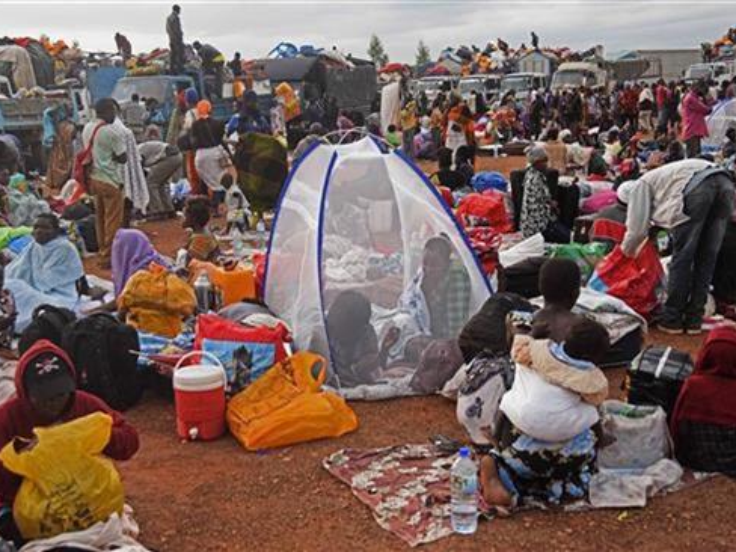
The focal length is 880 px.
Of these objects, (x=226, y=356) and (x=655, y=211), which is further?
(x=655, y=211)

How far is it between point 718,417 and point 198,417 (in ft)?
9.47

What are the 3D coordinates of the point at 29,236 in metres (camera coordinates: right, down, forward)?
(-3.70, -0.44, 9.70)

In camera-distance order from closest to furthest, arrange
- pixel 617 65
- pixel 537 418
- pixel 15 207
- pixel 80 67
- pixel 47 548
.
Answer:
pixel 47 548 < pixel 537 418 < pixel 15 207 < pixel 80 67 < pixel 617 65

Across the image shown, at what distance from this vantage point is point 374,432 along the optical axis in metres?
5.29

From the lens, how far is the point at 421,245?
630cm

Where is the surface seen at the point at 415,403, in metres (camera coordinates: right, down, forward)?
(0.31, 0.83, 5.75)

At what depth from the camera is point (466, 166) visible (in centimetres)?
1344

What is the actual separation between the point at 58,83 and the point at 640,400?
24.7m

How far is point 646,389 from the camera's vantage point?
4726 millimetres

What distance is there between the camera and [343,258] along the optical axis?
610 cm

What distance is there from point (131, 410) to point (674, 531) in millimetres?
3511

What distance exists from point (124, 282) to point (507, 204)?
518 cm

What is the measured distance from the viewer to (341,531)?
13.5 ft

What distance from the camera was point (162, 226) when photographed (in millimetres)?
12644

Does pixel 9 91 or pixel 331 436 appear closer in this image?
pixel 331 436

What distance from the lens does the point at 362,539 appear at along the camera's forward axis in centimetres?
405

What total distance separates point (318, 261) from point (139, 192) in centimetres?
527

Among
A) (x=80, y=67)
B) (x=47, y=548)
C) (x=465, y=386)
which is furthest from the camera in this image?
(x=80, y=67)

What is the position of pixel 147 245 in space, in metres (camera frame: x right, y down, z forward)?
(-1.83, -0.26, 7.33)

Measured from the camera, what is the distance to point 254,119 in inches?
617

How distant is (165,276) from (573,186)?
503 cm

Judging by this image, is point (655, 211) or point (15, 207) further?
point (15, 207)
